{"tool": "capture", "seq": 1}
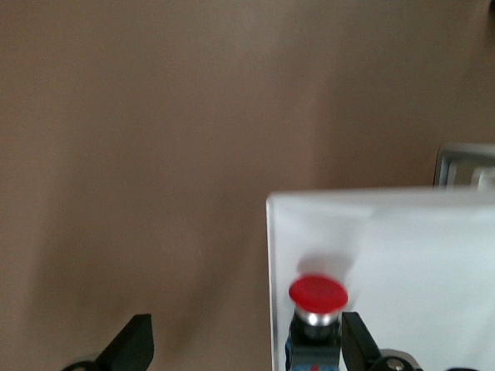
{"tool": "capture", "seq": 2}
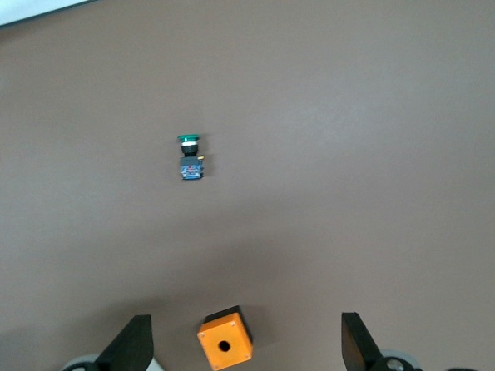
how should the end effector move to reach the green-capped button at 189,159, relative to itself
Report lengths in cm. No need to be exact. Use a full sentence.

Reaching the green-capped button at 189,159 means the fingers travel 12 centimeters left, 9 centimeters up and 41 centimeters forward.

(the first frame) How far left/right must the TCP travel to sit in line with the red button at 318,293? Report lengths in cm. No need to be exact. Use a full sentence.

For the fingers to line up with the red button at 318,293, the hand should shift 5 centimeters right.

